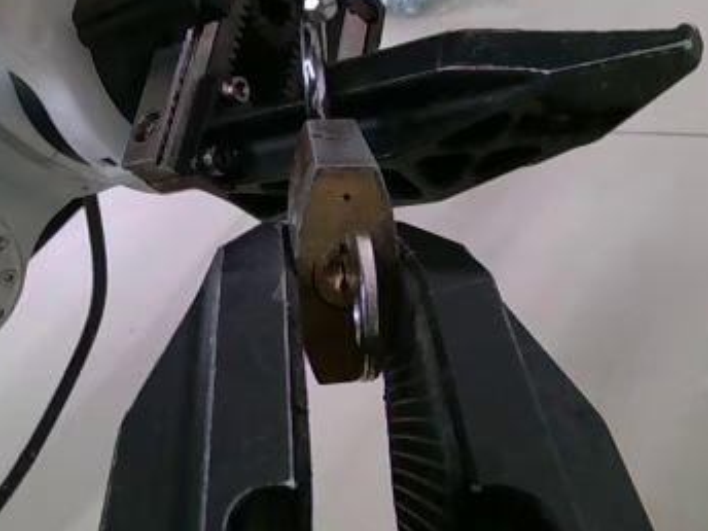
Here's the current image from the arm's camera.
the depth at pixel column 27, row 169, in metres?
0.187
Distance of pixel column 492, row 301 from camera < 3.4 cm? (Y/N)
N
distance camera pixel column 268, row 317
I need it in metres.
0.074
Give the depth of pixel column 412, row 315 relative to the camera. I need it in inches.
3.1
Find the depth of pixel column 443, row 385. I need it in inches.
2.7
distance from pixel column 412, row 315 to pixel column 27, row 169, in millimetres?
140
